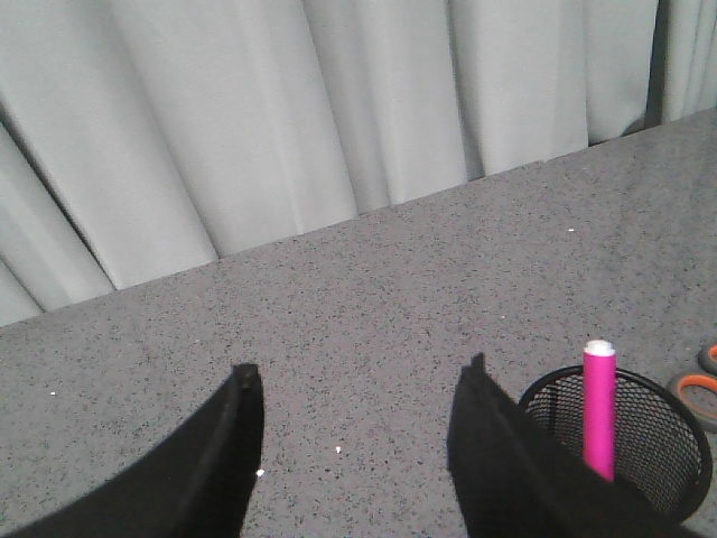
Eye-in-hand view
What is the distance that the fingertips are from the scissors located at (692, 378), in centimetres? Distance is 36.1 centimetres.
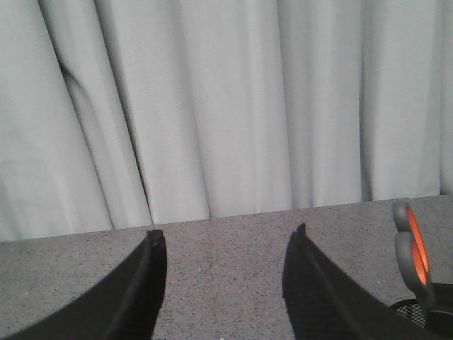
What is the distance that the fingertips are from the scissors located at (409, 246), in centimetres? Distance is 21.4 centimetres.
